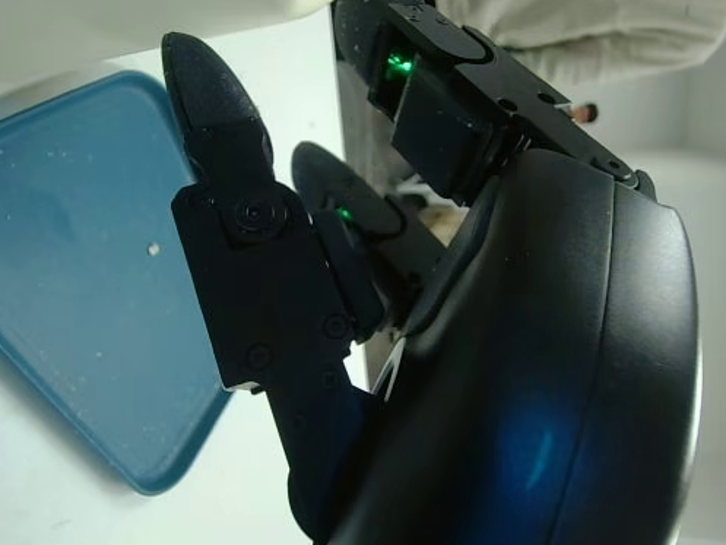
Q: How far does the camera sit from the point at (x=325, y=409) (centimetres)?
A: That's 7.2 centimetres.
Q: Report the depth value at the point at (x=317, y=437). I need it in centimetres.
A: Depth: 7.1 centimetres.
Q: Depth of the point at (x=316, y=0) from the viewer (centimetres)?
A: Roughly 14.6 centimetres.
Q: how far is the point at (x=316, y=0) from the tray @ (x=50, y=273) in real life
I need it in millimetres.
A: Roughly 193 millimetres.
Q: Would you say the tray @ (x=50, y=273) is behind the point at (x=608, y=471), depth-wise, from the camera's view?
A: yes
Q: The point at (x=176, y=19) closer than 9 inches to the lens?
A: yes
